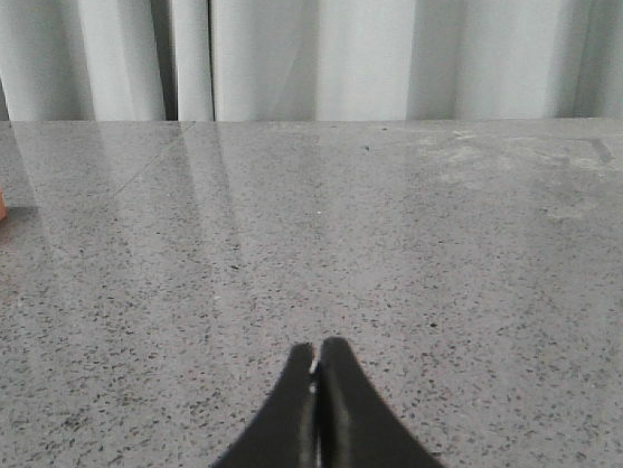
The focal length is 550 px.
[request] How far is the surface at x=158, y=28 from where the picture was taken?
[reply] About 64.1 centimeters.
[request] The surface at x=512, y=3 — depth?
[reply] About 59.7 centimeters.
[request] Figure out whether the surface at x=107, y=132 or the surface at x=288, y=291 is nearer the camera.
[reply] The surface at x=288, y=291.
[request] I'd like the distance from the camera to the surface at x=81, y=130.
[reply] About 63.9 centimeters.
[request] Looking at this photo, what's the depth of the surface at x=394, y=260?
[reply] About 33.8 centimeters.
